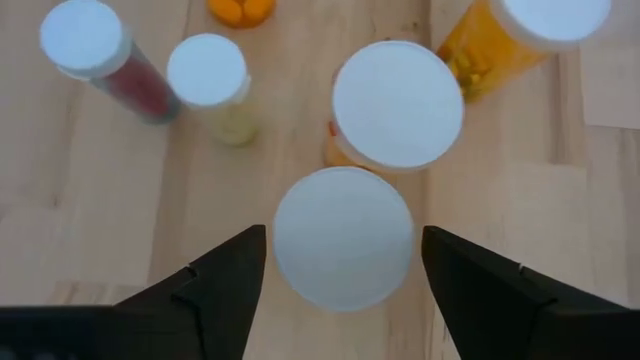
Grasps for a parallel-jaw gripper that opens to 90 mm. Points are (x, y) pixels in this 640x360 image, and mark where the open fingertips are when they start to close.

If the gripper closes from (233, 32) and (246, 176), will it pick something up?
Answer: Yes

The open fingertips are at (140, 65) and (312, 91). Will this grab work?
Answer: No

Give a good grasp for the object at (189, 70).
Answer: [[171, 128], [274, 79]]

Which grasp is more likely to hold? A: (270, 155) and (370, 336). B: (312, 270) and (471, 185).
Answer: A

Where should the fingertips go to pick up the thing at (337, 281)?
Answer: [[274, 308], [390, 173]]

